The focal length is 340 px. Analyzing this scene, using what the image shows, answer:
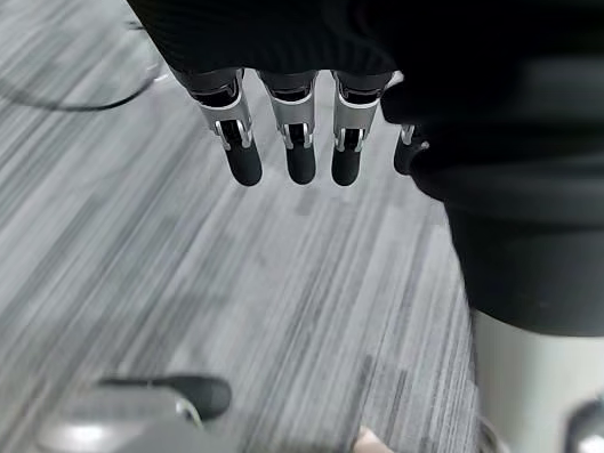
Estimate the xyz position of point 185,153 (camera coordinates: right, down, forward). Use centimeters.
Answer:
(-23.7, -14.9, 74.2)

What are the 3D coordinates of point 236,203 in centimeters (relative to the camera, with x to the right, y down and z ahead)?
(-12.8, -4.4, 70.3)

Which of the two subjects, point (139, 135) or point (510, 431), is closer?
point (510, 431)

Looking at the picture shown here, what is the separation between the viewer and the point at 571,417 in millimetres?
81

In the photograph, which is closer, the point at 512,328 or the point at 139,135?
the point at 512,328

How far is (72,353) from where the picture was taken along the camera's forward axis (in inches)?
22.31

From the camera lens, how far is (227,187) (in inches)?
28.27

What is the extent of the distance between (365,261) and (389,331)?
142 mm

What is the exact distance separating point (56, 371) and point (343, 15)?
675 mm

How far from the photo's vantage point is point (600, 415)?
0.08 meters

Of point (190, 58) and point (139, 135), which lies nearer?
point (190, 58)

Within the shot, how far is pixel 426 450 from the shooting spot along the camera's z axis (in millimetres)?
543

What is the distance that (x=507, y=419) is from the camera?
0.09 metres

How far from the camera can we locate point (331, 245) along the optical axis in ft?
2.26

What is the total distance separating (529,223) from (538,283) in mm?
15

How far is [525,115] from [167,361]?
614mm

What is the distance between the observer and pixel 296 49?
7.9cm
